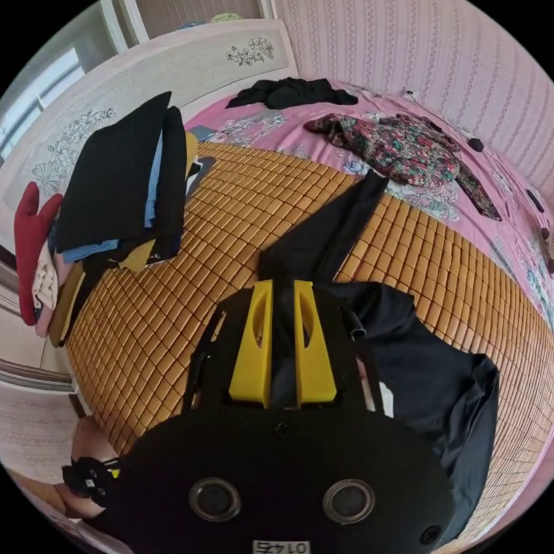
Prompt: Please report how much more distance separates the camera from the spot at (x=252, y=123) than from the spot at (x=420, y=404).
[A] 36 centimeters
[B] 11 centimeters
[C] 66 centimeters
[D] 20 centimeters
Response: [A] 36 centimeters

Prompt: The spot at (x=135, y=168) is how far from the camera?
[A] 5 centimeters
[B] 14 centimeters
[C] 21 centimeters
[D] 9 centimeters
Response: [C] 21 centimeters

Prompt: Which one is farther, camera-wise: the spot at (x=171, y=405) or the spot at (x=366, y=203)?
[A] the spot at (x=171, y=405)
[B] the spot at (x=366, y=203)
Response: [B] the spot at (x=366, y=203)

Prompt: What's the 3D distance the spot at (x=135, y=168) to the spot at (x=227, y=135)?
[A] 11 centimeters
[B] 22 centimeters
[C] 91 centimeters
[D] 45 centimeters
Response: [D] 45 centimeters

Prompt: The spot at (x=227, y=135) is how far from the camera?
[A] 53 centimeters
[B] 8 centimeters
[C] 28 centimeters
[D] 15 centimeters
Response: [A] 53 centimeters

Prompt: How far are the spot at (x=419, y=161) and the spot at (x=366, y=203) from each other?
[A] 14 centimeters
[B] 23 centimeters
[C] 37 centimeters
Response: [B] 23 centimeters

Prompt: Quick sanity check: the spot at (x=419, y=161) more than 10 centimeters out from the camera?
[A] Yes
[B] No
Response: [A] Yes

